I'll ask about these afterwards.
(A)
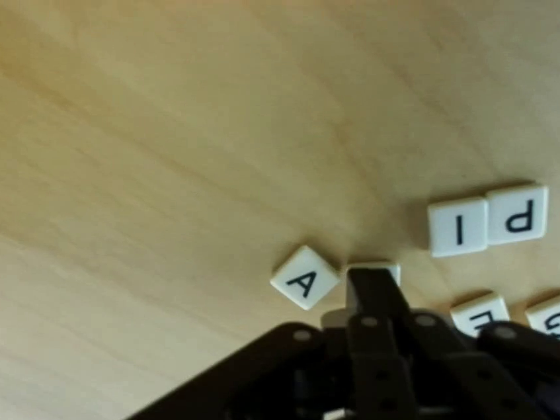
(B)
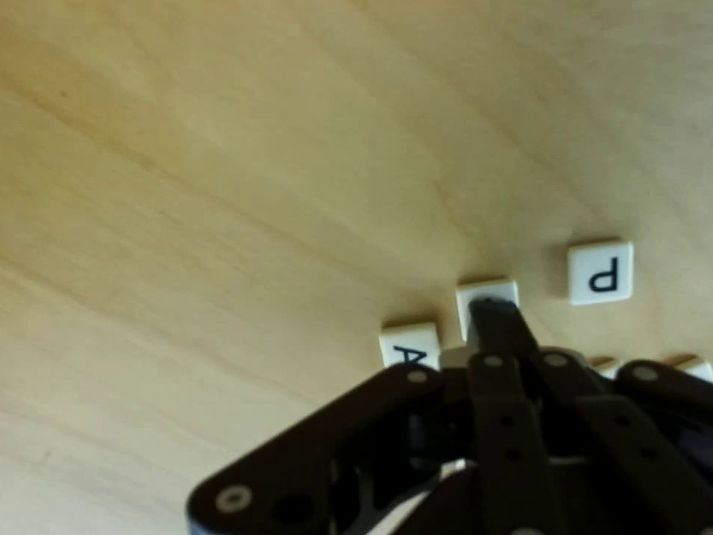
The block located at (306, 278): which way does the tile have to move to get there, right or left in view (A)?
Left.
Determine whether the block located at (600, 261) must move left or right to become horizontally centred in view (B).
Left.
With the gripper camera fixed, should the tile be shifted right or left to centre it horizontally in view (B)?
Left.
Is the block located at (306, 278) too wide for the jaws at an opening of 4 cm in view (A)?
No.
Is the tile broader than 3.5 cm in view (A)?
No.
